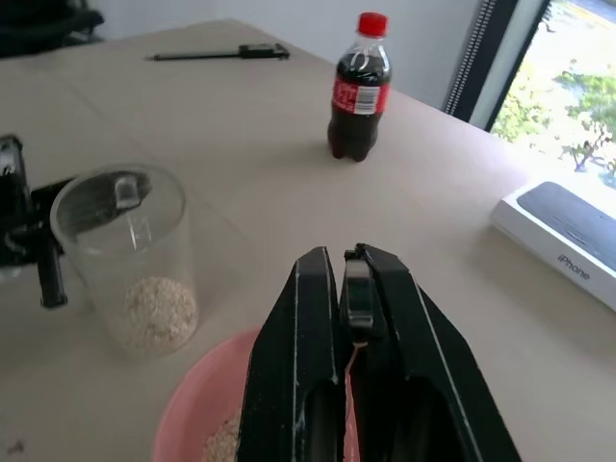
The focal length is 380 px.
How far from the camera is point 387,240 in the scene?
1.220 ft

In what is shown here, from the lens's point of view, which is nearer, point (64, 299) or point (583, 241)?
point (64, 299)

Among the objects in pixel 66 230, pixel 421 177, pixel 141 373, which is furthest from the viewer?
pixel 421 177

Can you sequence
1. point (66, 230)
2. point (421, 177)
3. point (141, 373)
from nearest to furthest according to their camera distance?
point (66, 230), point (141, 373), point (421, 177)

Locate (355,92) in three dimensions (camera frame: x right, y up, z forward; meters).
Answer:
(0.055, 0.143, 0.398)

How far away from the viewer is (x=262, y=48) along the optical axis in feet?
2.163

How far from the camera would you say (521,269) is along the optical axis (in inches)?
14.12

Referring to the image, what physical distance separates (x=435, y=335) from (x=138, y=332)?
0.228m

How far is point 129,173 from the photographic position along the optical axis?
22.7cm

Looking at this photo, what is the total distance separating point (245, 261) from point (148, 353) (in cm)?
10.8

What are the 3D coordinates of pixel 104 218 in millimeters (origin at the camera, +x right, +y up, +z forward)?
(-120, 6, 226)

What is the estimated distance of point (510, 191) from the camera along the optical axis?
44.8 centimetres

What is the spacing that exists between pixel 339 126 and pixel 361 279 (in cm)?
38.4

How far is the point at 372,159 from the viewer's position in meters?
0.465

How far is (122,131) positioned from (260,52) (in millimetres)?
307

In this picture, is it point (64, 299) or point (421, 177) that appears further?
point (421, 177)

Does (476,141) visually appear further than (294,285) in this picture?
Yes

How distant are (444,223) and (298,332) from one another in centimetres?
36.6

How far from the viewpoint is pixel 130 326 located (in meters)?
0.239

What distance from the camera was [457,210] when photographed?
415 millimetres

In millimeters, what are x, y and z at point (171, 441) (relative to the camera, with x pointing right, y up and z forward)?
(-68, -111, 194)

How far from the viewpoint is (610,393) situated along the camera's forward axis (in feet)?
0.905

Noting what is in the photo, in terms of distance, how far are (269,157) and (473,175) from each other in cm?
25.1
